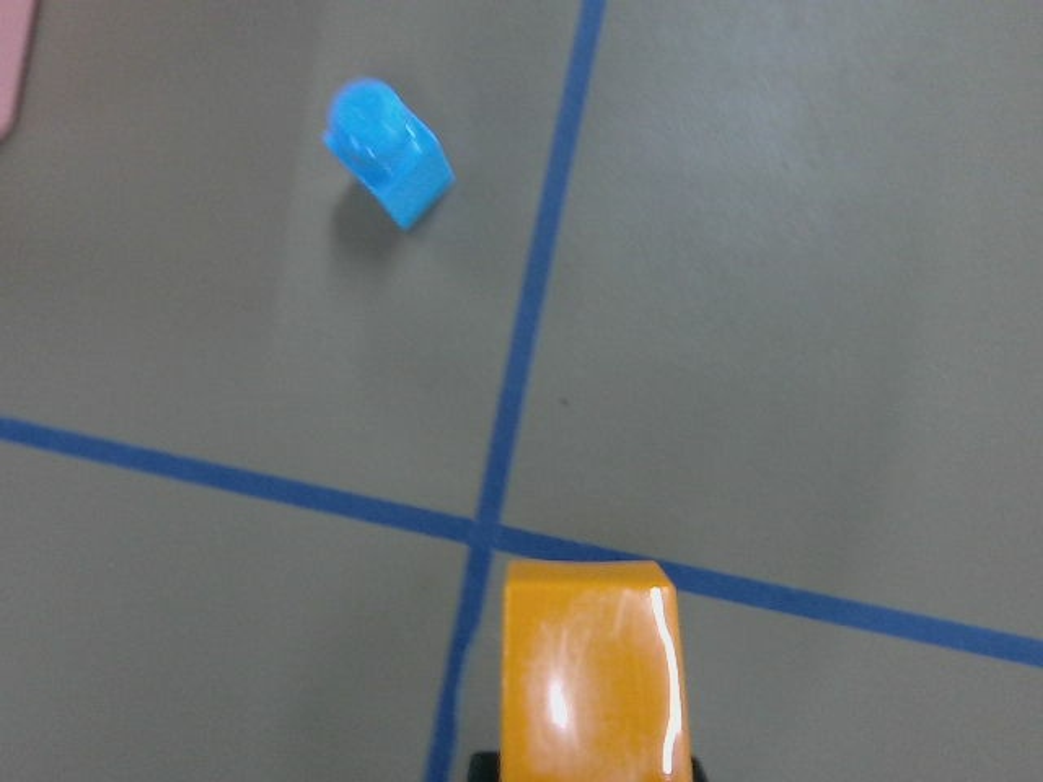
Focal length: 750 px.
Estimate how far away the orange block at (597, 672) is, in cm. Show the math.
Physical span ~ 3.6 cm
Edges: (502, 672), (682, 672)
Span in pixels = 682 - 502 = 180 px
Depth = focal length * physical span / span in pixels = 750 * 3.6 / 180 = 15.0 cm
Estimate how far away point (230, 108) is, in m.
0.352
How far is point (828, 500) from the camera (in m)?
0.307
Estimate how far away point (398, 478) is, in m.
0.324
